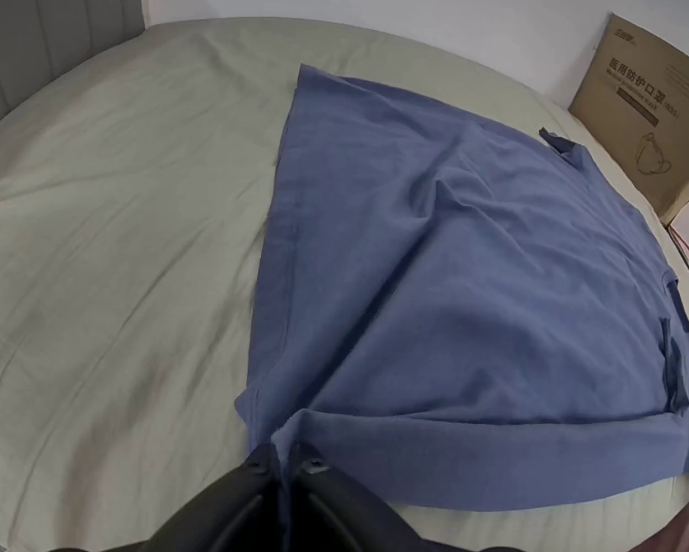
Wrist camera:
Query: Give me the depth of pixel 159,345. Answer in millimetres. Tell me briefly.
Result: In camera coordinates, pixel 159,345 has a depth of 129 millimetres.
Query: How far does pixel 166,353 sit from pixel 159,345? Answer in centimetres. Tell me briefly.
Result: The vector from pixel 159,345 to pixel 166,353 has a length of 0.5 centimetres.
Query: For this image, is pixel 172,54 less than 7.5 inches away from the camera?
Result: no
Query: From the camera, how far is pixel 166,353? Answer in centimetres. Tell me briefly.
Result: The camera is separated from pixel 166,353 by 12.8 centimetres.
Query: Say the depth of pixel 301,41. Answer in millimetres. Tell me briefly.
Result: Pixel 301,41 has a depth from the camera of 529 millimetres.
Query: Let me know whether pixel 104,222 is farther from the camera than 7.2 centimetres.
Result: yes
